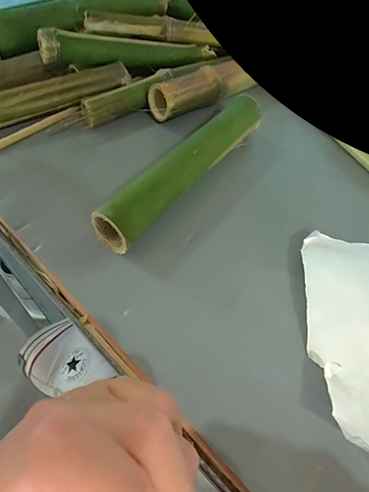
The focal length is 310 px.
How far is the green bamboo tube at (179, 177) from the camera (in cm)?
22.8
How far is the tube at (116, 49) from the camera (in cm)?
30.6
